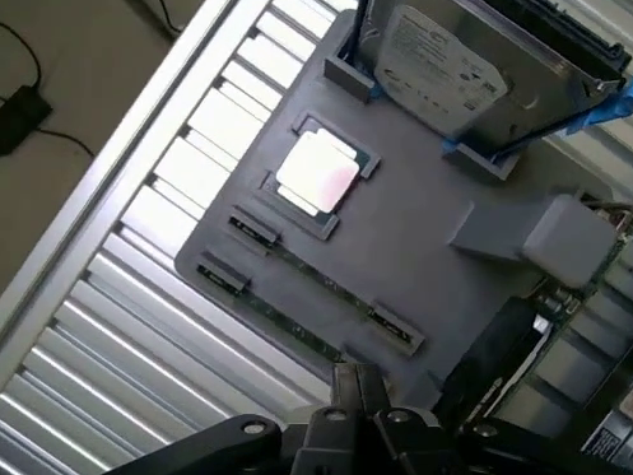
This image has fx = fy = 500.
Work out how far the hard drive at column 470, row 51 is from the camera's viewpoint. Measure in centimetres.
20.4 centimetres, roughly.
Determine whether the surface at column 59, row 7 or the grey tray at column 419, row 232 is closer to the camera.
The grey tray at column 419, row 232, it seems.
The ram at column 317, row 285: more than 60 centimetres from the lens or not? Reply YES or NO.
NO
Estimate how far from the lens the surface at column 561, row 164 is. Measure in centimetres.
Depth: 32.7 centimetres.
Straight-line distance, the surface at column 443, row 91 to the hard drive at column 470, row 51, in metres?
Close to 0.052 metres.
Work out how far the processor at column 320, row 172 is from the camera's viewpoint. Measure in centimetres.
Roughly 31.3 centimetres from the viewpoint.
